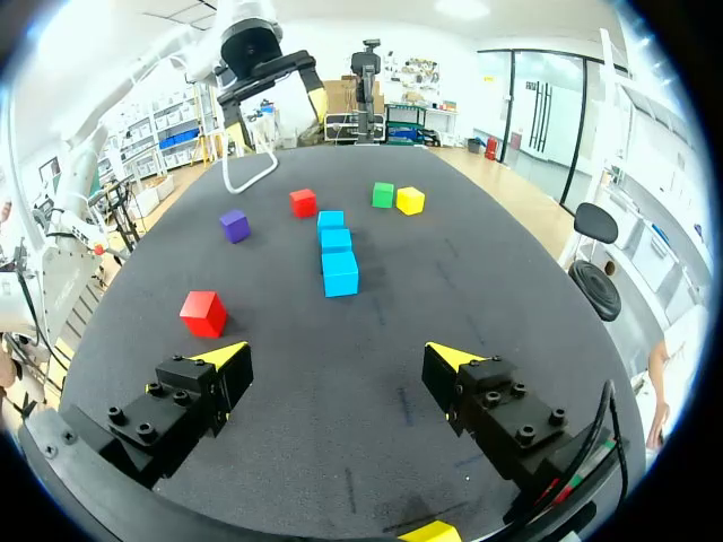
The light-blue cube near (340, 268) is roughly 30 millimetres across.
